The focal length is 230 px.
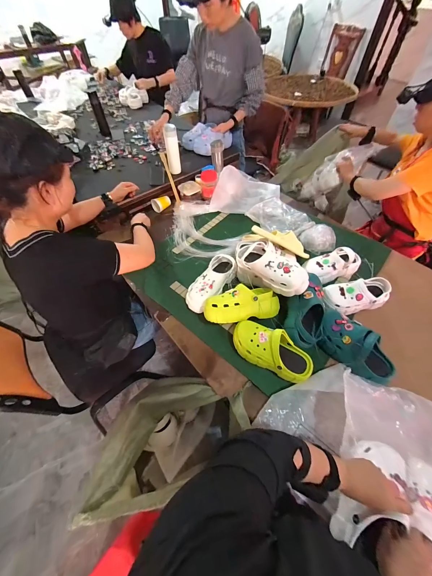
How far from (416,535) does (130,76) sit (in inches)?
108.17

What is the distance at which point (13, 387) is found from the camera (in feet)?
2.456

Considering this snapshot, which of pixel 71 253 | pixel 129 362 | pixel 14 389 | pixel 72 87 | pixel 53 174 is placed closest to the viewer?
pixel 53 174

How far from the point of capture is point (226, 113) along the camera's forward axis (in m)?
1.284

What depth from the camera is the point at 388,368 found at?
2.159ft

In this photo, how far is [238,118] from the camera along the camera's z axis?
4.233 ft

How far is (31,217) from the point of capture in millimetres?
643

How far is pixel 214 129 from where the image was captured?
1316 millimetres

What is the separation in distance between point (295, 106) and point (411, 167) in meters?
1.772

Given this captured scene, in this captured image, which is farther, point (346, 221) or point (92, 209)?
point (346, 221)

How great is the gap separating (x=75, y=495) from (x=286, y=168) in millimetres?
2024

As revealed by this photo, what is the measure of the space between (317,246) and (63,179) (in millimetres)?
921

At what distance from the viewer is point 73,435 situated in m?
1.194

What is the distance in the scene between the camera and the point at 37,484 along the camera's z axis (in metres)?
1.037

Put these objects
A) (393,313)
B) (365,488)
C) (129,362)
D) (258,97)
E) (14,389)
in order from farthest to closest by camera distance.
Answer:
1. (258,97)
2. (129,362)
3. (393,313)
4. (14,389)
5. (365,488)

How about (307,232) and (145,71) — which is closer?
(307,232)

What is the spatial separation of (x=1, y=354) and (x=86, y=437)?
64.4cm

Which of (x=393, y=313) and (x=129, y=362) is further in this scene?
(x=129, y=362)

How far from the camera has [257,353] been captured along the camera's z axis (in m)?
0.701

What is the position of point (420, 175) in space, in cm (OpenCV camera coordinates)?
(82.8, -45.5, 94.0)

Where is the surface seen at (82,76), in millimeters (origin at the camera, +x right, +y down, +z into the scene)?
(-1020, -1618, 1784)

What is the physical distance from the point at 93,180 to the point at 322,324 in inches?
48.92

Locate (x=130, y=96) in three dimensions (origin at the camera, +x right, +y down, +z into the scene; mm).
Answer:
(-579, -1301, 1583)
